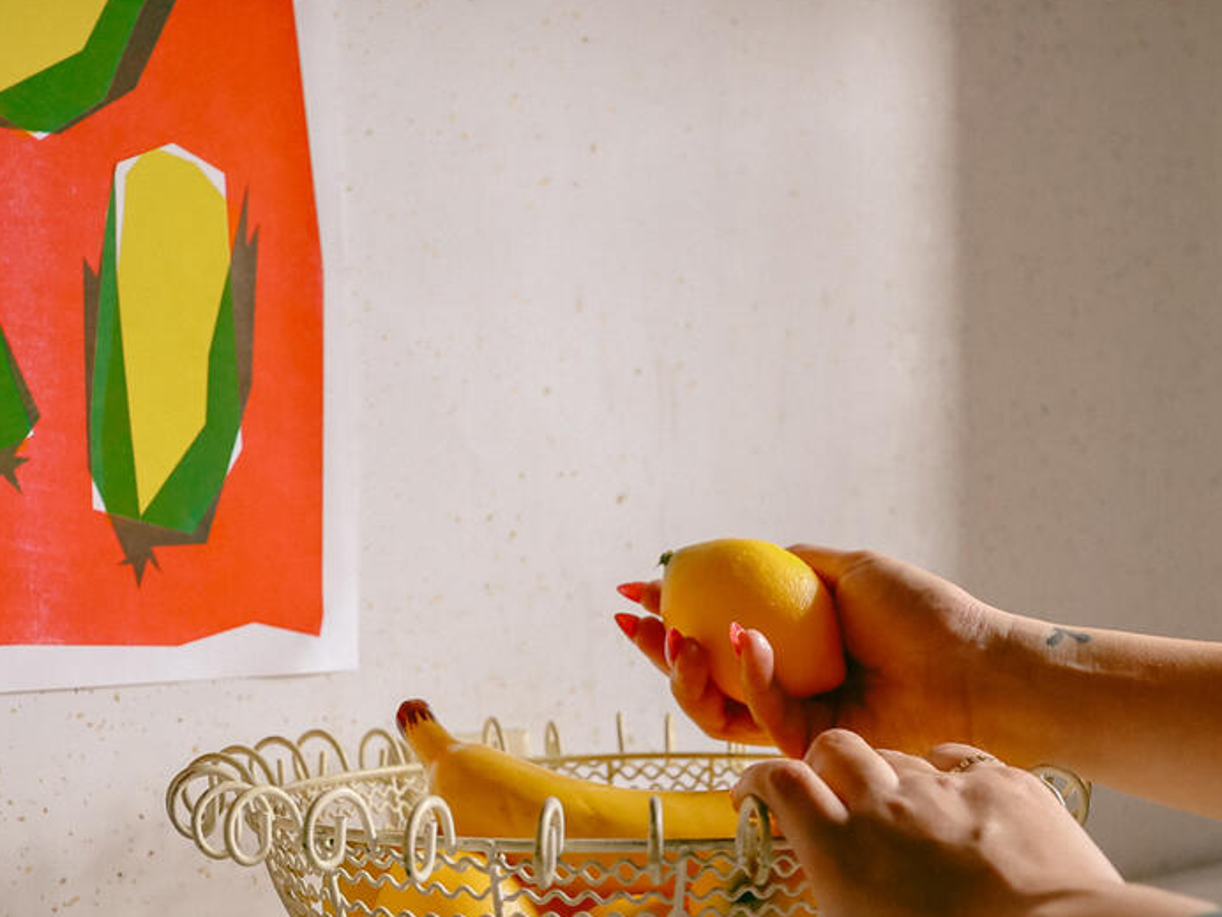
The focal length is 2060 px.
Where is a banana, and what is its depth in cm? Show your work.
Pixel: (534, 785)
Edges: (398, 734), (735, 829)
Size in pixels = √((735 - 398)² + (829 - 734)²) = 350 px
Real size ≈ 11.3 cm
Depth = focal length · real size / size in pixels = 2060 · 11.3 / 350 = 66.5 cm
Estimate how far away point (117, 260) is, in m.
0.763
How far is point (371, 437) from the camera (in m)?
0.834
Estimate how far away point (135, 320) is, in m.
0.767
